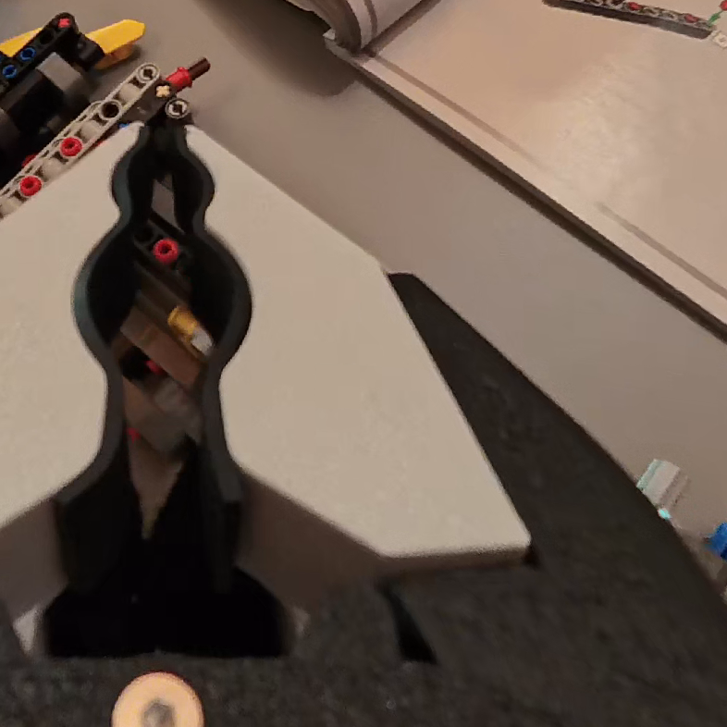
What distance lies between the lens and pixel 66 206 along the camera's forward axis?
0.099 meters

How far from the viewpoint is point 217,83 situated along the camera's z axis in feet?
0.752

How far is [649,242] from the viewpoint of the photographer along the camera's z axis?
216mm

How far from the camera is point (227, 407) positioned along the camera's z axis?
7.9 cm

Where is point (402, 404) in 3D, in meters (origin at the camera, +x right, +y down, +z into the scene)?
(0.003, 0.003, 0.084)

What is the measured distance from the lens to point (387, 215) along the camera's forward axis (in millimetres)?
219

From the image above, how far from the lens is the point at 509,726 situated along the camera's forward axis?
5.9cm

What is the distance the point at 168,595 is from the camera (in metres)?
0.187

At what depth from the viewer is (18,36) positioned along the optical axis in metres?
0.214

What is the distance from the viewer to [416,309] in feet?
0.312
